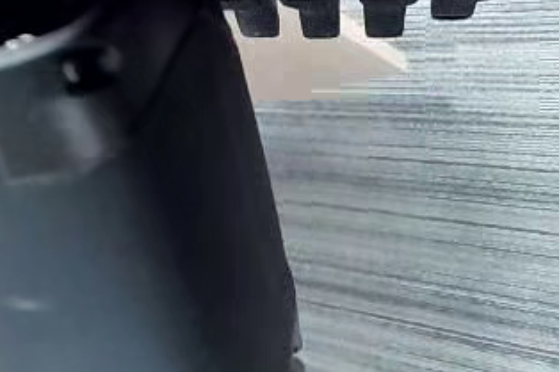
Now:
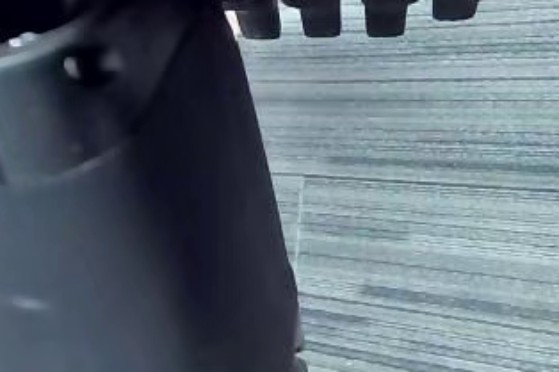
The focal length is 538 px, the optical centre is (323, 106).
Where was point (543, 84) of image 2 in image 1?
[377, 219]
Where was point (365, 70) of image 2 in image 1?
hidden
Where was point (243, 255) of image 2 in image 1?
on the gripper
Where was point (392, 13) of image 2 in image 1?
on the gripper
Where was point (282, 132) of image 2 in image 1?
hidden
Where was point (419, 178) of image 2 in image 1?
hidden
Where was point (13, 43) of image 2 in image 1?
on the gripper
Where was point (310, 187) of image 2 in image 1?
hidden
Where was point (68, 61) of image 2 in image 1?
on the gripper
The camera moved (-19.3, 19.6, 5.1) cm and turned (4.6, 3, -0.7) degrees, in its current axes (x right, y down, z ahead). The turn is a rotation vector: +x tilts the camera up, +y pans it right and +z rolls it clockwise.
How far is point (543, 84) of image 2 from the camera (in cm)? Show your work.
Same point in image 1: (377, 219)
Lens distortion: small
With the camera's turn undone = (377, 219) rotated by (-4.6, -3, 0.7) degrees = (348, 265)
Parallax in x = 348 - 543 = -195 px
Pixels from centre = 348 - 323 = 25 px
Depth = (focal length × move right - pixels from centre × move ahead) / parallax = (538 × (-19.3) - 25 × 5.1) / (-195) = (-10383.4 - 127.5) / (-195) = -10510.9 / (-195) = 53.9 cm
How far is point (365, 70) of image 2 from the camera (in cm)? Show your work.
Same point in image 1: hidden, so can't triangulate
Depth by eye ≈ 60.9 cm
